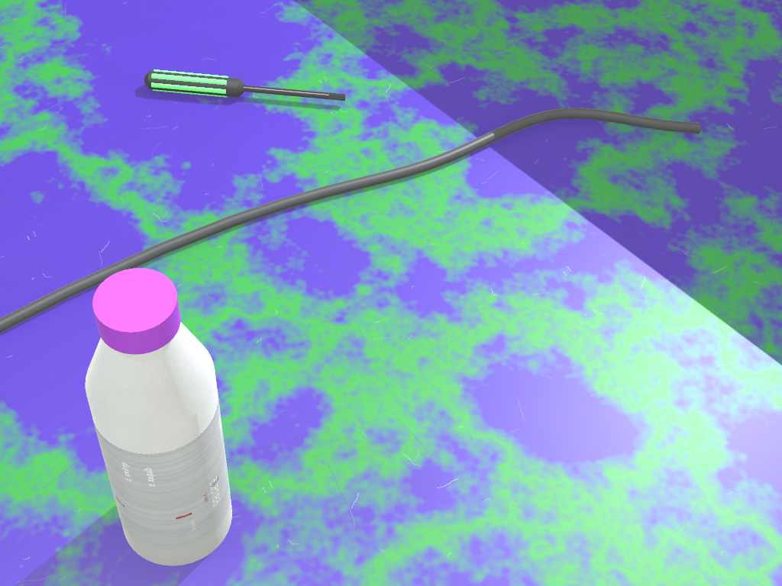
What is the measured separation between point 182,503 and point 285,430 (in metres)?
0.096

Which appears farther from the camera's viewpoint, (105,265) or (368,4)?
(368,4)

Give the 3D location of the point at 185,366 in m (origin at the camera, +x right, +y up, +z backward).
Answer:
(-0.077, -0.028, -0.440)

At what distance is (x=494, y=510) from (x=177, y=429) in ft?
0.569

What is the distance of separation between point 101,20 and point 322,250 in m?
0.250

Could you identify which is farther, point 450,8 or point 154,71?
point 450,8

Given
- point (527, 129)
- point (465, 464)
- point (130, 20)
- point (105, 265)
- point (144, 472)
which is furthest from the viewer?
point (130, 20)

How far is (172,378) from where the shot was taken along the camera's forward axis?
0.437 m

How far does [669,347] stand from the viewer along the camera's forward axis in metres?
0.618

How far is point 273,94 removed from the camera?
72.7 cm

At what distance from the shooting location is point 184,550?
51.8 centimetres

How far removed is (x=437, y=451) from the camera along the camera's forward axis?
571mm

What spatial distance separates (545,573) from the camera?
532 millimetres

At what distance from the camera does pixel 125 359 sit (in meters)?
0.428

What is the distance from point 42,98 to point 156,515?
1.102 feet

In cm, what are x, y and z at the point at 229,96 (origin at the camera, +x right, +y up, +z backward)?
(-10.0, 12.2, -72.8)

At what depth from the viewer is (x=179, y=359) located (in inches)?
17.21
